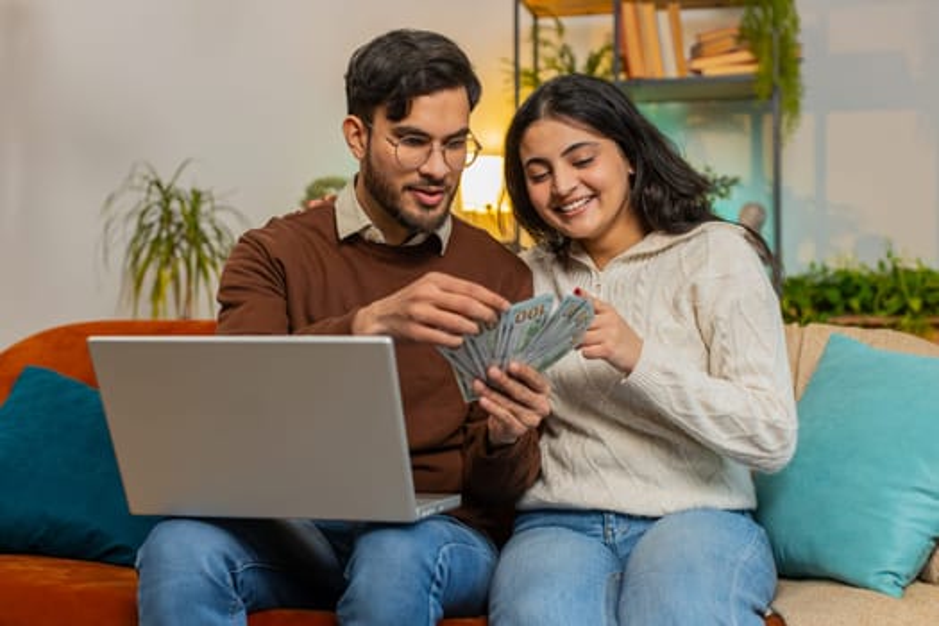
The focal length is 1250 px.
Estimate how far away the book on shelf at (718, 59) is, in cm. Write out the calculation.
Edge pixels: (688, 65), (754, 55)
Actual size ≈ 21.2 cm
Apparent size = √((754 − 688)² + (65 − 55)²) = 67 px
Distance = focal length × actual size ÷ apparent size = 1250 × 21.2 ÷ 67 = 395.5 cm
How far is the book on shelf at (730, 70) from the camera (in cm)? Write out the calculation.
Edge pixels: (699, 72), (757, 68)
Actual size ≈ 18.6 cm
Apparent size = √((757 − 699)² + (72 − 68)²) = 58 px
Distance = focal length × actual size ÷ apparent size = 1250 × 18.6 ÷ 58 = 400.9 cm
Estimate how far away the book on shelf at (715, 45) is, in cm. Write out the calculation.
Edge pixels: (690, 55), (746, 45)
Actual size ≈ 18.4 cm
Apparent size = √((746 − 690)² + (55 − 45)²) = 57 px
Distance = focal length × actual size ÷ apparent size = 1250 × 18.4 ÷ 57 = 403.5 cm
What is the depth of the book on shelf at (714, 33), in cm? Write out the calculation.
Edge pixels: (695, 37), (738, 30)
Actual size ≈ 13.9 cm
Apparent size = √((738 − 695)² + (37 − 30)²) = 44 px
Distance = focal length × actual size ÷ apparent size = 1250 × 13.9 ÷ 44 = 394.9 cm
